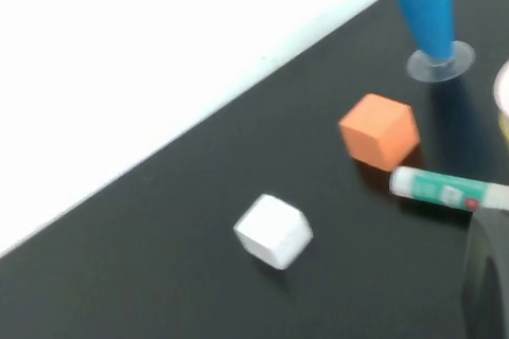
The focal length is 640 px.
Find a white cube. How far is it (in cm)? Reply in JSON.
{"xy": [275, 232], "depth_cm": 42.9}
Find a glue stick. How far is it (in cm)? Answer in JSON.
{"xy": [409, 182], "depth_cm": 42.7}
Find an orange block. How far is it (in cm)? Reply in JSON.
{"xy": [379, 129], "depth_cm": 44.9}
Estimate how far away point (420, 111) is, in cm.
51.0
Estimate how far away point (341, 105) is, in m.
0.554
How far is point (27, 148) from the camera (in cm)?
54.4
